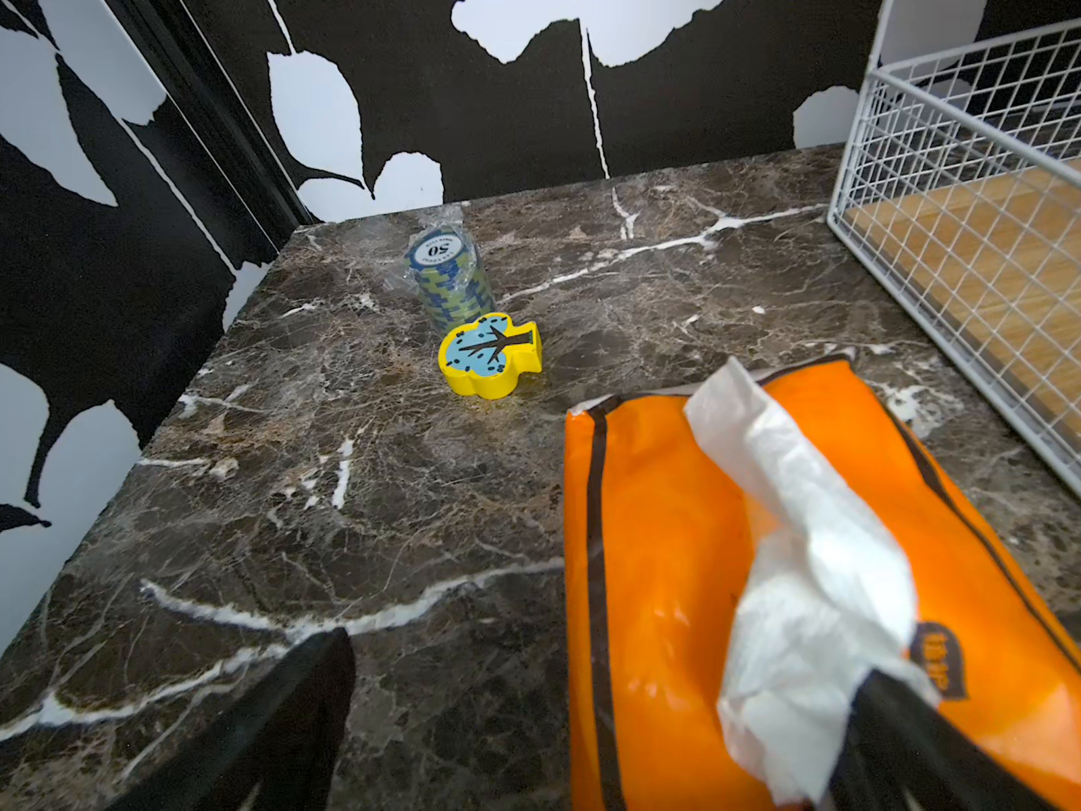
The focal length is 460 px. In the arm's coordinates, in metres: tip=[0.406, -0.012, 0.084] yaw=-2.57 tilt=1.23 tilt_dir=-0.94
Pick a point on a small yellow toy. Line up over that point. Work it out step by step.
Small yellow toy: at (491, 350)
Spot straight below the gripper: (581, 650)
Gap right in the image: about -0.057 m
Gap up in the image: about 0.154 m
Image right, in the arm's axes = (cos(yaw), sin(yaw)) = (cos(-2.57), sin(-2.57)) = (-0.841, -0.541)
Image up, in the arm's axes = (-sin(yaw), cos(yaw)) = (0.541, -0.841)
Move = gap right * image right + gap up * image up = -0.057 * (-0.841, -0.541) + 0.154 * (0.541, -0.841) = (0.131, -0.099) m
Goal = tip + move = (0.406, -0.012) + (0.131, -0.099) = (0.537, -0.111) m
Distance to move = sqrt(0.131^2 + (-0.099)^2) = 0.164 m
Lined up before the move (within 0.02 m)? 0.164 >= 0.02, so no
